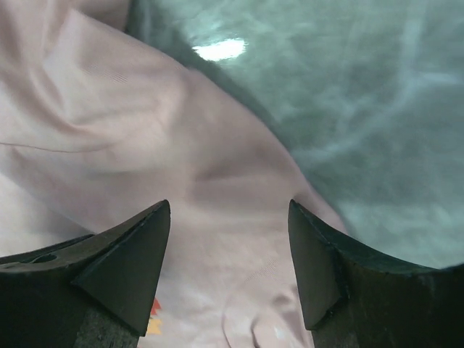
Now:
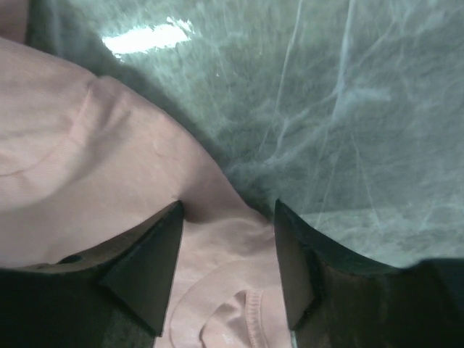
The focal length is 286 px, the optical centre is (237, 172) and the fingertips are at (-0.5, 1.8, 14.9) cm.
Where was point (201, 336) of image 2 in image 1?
[253, 328]
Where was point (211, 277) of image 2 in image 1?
[270, 265]
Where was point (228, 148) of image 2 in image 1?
[290, 134]
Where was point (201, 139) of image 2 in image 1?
[269, 125]
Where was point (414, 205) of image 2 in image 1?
out of view
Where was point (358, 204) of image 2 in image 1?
[422, 195]
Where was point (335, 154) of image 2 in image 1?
[398, 141]
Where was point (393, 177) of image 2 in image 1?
[461, 167]
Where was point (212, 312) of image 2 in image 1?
[267, 301]
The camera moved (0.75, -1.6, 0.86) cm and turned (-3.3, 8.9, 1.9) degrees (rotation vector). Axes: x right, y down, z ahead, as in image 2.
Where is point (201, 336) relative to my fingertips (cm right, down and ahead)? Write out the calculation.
Same point in image 1: (253, 328)
Lens distortion: small
Corrected for the turn = (253, 328) rotated by (3.3, -8.9, -1.9) degrees = (213, 308)
Parallax in y = 308 - 336 = -28 px
Pixels from centre = 308 - 172 = 136 px
Depth = (focal length * move down - pixels from centre * move ahead) / parallax = (286 * (-1.6) - 136 * 0.86) / (-28) = (-457.6 - 116.96) / (-28) = -574.56 / (-28) = 20.5 cm
Right of the camera ≈ -2.7 cm
Down from the camera ≈ 11.9 cm
Offset = (right, down, depth) - fingertips = (-2.7, 11.9, 20.5) - (-0.5, 1.8, 14.9) = (-2.2, 10.1, 5.6) cm
Between the fingers? no
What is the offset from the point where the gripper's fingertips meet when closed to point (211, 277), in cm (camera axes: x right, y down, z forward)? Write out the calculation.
Same point in image 1: (270, 265)
Lens distortion: small
Corrected for the turn = (270, 265) rotated by (3.3, -8.9, -1.9) degrees = (228, 246)
Parallax in y = 246 - 277 = -31 px
Pixels from centre = 246 - 172 = 74 px
Depth = (focal length * move down - pixels from centre * move ahead) / parallax = (286 * (-1.6) - 74 * 0.86) / (-31) = (-457.6 - 63.64) / (-31) = -521.24 / (-31) = 16.8 cm
Right of the camera = (x - centre x) * depth / focal length = (211 - 237) * 16.8 / 286 = -1.5 cm
Down from the camera = (y - centre y) * depth / focal length = (277 - 172) * 16.8 / 286 = 6.2 cm
Offset = (right, down, depth) - fingertips = (-1.5, 6.2, 16.8) - (-0.5, 1.8, 14.9) = (-1.0, 4.4, 1.9) cm
Between the fingers? no
